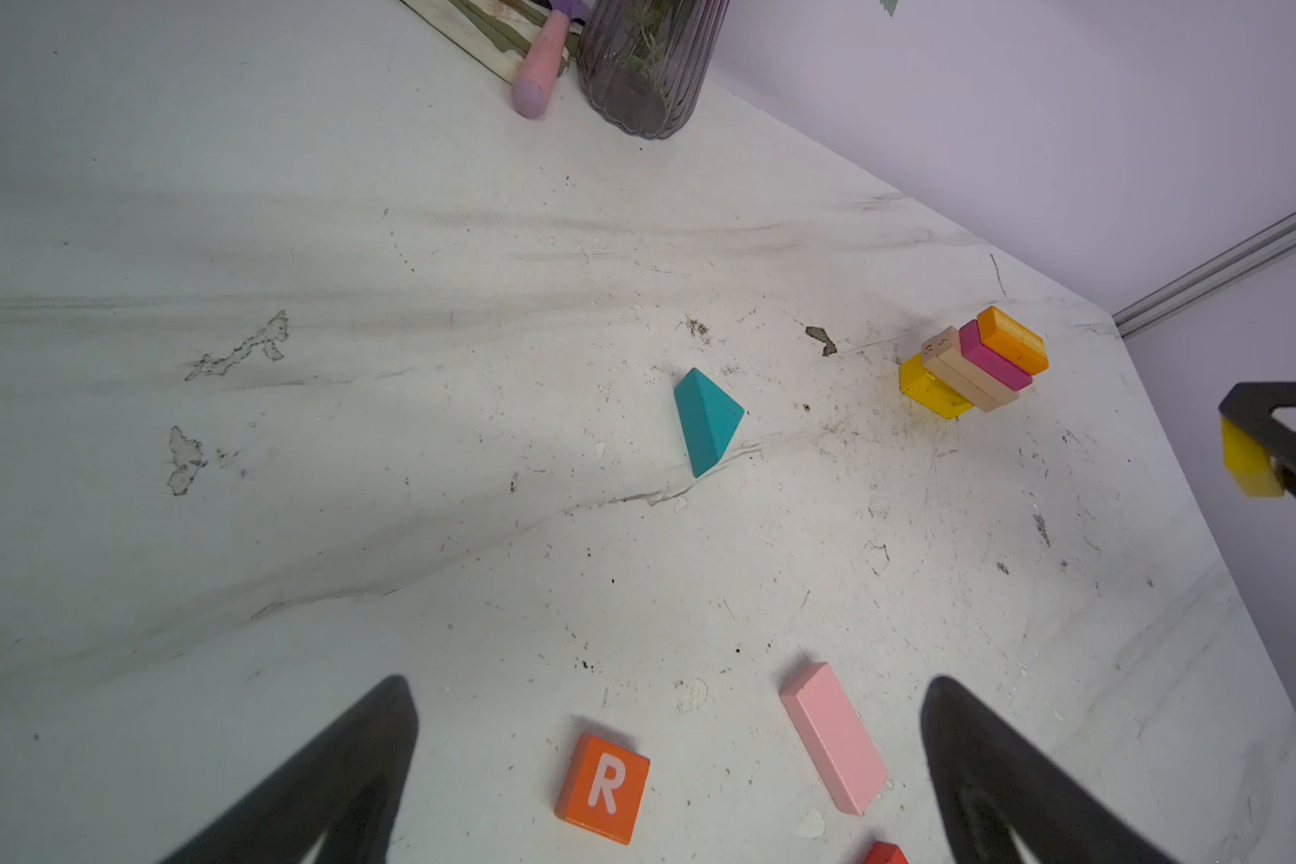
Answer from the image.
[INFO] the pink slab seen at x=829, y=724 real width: 3.3 cm
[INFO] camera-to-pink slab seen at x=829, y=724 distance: 26.5 cm
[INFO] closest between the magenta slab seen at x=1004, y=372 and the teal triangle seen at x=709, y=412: The teal triangle
